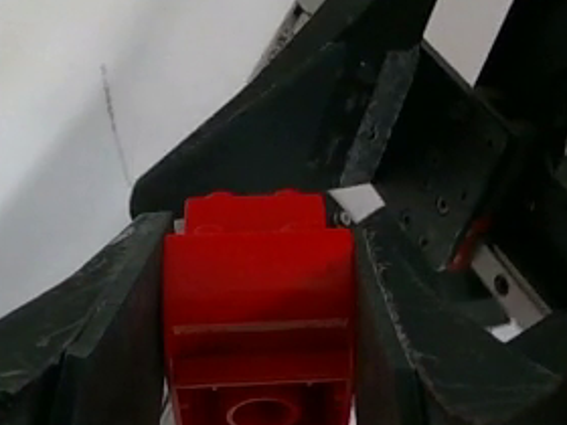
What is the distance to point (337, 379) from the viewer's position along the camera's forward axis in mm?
140

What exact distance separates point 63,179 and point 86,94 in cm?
5.7

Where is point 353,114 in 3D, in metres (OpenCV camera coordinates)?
(0.019, -0.027, 0.220)

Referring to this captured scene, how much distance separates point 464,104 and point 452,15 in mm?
485

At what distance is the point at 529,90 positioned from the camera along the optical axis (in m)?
0.204

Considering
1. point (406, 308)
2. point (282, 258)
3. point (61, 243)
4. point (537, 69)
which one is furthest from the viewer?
point (61, 243)

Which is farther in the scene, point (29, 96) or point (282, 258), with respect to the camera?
point (29, 96)

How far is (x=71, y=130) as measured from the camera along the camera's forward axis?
0.437 meters

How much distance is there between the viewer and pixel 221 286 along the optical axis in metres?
0.129

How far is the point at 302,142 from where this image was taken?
0.713ft

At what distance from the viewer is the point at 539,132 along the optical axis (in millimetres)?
201

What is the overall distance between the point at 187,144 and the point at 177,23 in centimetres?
34.0

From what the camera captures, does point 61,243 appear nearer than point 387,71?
No

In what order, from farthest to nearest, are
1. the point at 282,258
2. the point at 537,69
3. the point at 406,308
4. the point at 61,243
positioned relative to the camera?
the point at 61,243 > the point at 537,69 > the point at 282,258 > the point at 406,308

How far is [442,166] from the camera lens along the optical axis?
8.55 inches

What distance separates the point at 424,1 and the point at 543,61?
34 millimetres

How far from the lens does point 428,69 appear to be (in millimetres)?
217

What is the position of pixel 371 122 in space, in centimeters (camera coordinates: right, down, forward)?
(2.5, -2.6, 22.6)

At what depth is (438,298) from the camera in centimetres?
10.6

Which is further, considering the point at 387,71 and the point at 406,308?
the point at 387,71

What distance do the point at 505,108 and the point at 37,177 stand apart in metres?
0.277

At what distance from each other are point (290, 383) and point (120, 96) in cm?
35.9

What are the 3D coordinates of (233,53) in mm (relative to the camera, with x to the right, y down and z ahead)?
(-35, -113, 558)
